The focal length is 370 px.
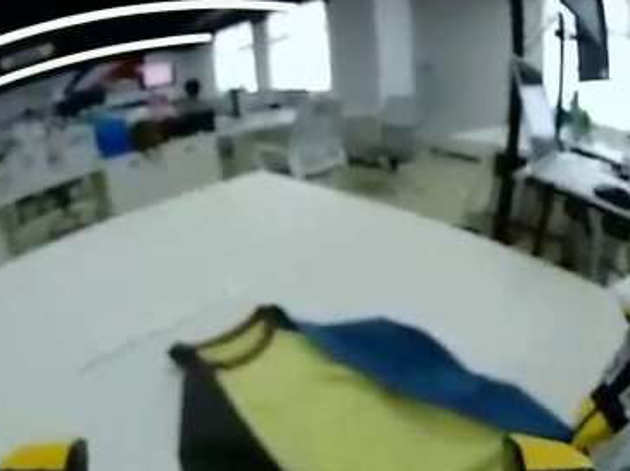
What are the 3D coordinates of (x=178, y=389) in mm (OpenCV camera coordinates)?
(-158, 174, 376)

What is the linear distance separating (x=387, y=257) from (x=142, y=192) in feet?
6.480

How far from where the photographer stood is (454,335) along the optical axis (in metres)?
0.448

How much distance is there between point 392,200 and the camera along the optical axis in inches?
130.42

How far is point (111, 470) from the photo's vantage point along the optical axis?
0.872 feet

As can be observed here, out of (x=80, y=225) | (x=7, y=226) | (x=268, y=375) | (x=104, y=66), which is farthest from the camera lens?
(x=104, y=66)

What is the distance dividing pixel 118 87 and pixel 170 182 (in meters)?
5.922

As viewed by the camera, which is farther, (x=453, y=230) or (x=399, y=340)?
(x=453, y=230)

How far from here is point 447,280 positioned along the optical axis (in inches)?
22.62

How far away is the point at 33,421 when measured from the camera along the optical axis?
0.305 metres

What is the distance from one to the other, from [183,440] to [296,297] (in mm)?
288

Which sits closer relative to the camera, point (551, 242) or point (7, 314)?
point (7, 314)

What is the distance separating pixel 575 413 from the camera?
0.304 meters

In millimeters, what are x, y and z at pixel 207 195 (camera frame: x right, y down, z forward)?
(-312, -122, 1049)

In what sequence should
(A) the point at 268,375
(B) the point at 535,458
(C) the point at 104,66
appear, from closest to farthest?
(B) the point at 535,458 < (A) the point at 268,375 < (C) the point at 104,66

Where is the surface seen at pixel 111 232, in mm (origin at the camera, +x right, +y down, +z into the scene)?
(-522, -24, 845)

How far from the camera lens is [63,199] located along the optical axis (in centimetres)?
372.4

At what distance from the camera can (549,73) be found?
3.502 meters

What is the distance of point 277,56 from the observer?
20.893 ft

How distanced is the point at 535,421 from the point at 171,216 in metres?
0.898

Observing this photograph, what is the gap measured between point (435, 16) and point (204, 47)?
17.139ft

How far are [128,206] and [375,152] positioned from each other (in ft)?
7.464

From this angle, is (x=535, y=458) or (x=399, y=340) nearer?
(x=535, y=458)
